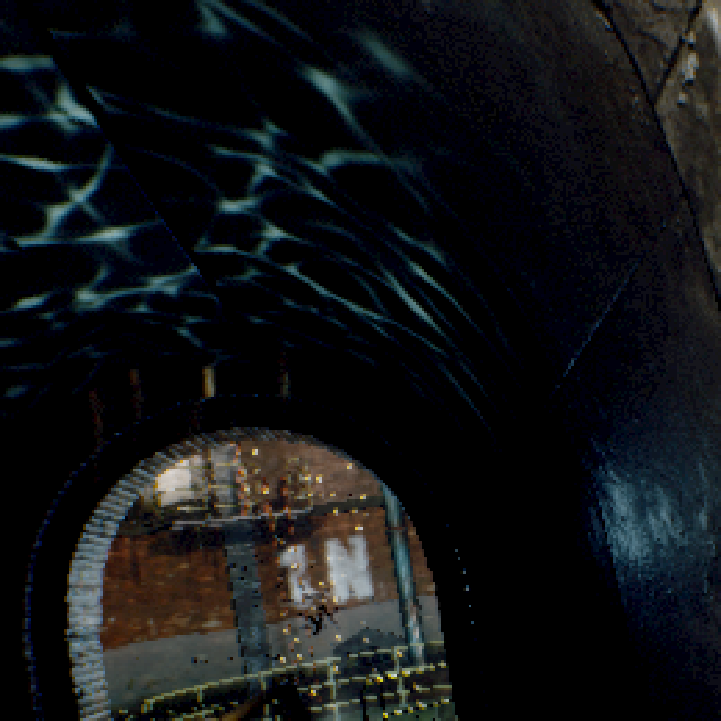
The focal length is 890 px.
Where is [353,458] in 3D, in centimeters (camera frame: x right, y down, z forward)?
(-4, 95, 847)

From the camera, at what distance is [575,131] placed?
240 cm

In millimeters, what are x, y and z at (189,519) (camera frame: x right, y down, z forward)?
(-3921, 3928, 22094)

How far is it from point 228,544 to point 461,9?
20659mm

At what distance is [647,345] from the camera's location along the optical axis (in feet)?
8.11

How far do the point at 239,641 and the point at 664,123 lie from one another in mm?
21768

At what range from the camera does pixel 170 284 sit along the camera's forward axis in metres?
6.46

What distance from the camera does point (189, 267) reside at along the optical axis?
622 cm

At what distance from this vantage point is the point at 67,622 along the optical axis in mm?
8096

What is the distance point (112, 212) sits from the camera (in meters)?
5.39

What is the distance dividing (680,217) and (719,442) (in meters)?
0.53

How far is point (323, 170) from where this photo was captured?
447cm

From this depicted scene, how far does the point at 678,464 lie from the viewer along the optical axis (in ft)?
7.92

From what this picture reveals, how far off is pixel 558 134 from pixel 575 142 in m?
0.08

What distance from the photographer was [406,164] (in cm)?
378

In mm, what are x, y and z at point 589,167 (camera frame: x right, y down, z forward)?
(615, -495, 2432)
